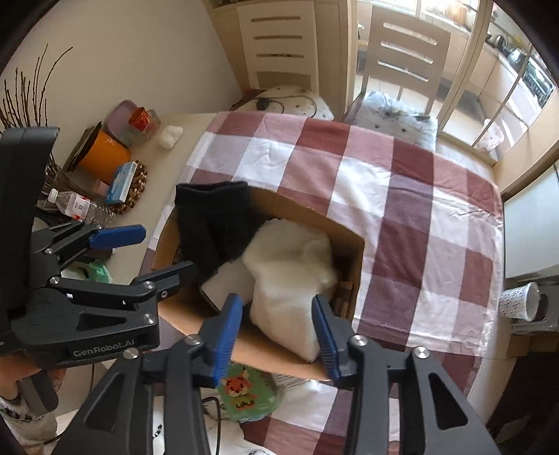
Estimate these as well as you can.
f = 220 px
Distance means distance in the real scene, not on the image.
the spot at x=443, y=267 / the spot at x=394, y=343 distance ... 9.7 cm
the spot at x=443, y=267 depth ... 18.2 cm
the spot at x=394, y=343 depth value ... 17.4 cm
